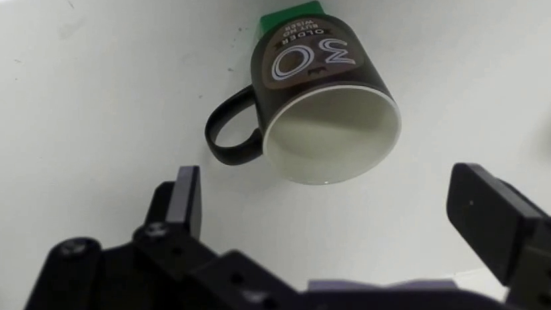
Which is the more faraway one, the spot at pixel (501, 220) or the black cup near (308, 65)?
Answer:
The farther one is the black cup near (308, 65).
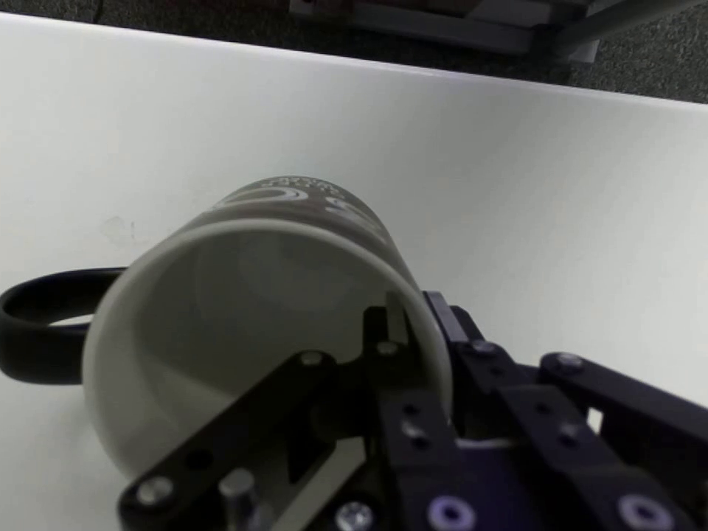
Which is the more faraway one, the spot at pixel (533, 319) or the black cup near (261, 318)?
Answer:
The farther one is the spot at pixel (533, 319).
